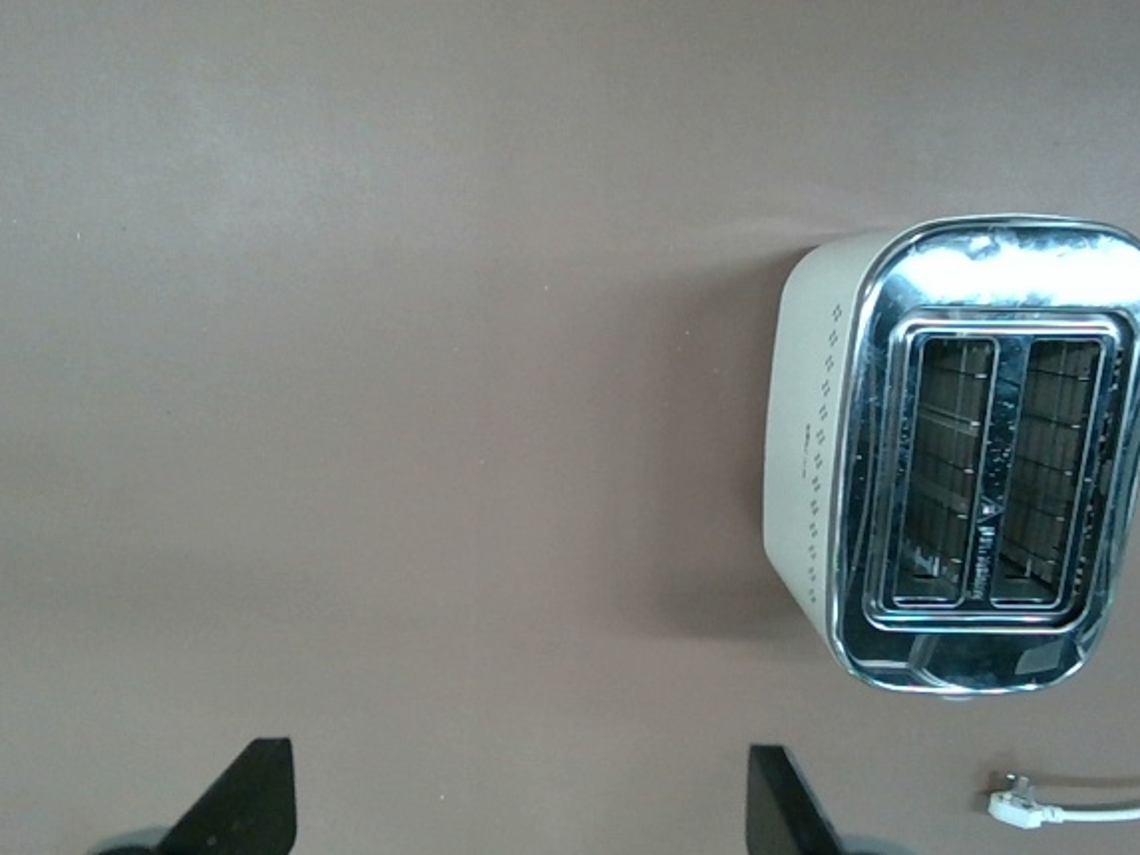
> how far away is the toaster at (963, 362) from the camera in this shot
Maybe 39.5cm.
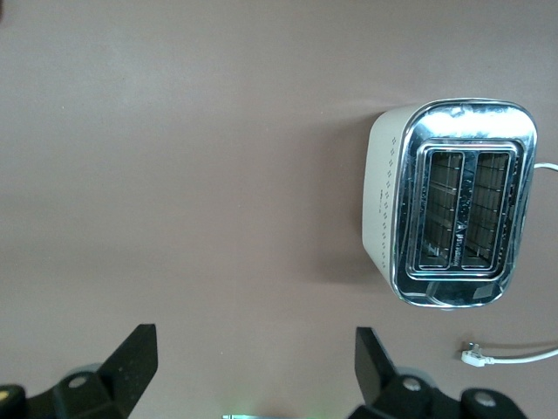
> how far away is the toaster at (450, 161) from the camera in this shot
Maybe 39.6cm.
